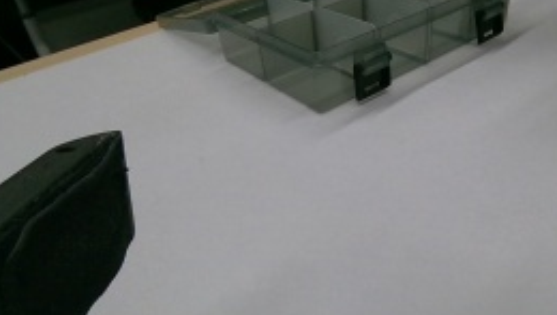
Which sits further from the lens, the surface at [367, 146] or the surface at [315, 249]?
the surface at [367, 146]

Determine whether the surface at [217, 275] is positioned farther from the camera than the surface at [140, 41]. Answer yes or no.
no

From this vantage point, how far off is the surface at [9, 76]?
0.459 metres

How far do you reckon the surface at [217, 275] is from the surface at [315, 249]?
0.042 metres

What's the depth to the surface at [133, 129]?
0.306 metres

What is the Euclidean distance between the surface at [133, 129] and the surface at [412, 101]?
0.178 metres

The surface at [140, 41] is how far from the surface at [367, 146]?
0.276 metres

